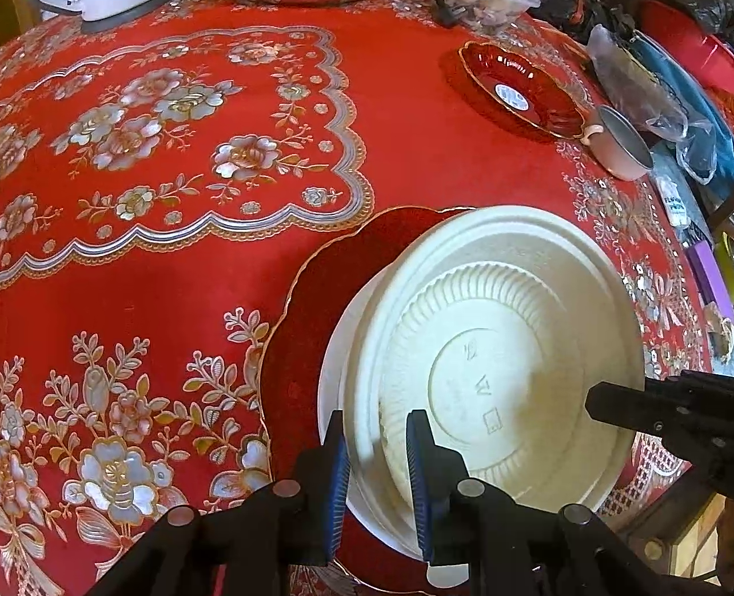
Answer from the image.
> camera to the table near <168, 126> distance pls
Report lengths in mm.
220 millimeters.
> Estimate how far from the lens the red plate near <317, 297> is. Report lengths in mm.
201 millimeters.
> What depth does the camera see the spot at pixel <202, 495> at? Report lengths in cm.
15.1 centimeters.
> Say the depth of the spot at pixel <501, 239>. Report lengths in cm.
13.5 centimeters.
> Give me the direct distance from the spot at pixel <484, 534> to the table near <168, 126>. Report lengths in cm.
30.4 centimeters.
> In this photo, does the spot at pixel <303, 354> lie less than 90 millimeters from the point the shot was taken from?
No.
